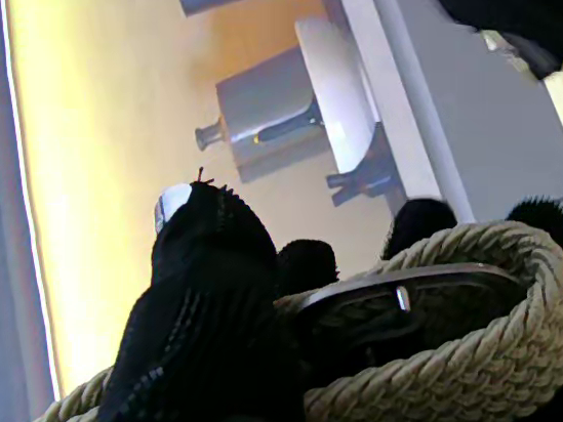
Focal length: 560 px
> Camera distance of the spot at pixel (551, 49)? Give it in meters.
0.093 m
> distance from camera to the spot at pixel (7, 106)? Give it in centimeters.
65.2 cm
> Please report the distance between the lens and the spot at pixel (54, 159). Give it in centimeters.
60.7 cm
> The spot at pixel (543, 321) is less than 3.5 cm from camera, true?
Nope
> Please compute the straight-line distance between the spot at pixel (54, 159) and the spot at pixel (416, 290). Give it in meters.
0.566 m
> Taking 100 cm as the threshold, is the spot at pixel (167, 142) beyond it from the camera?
Nope
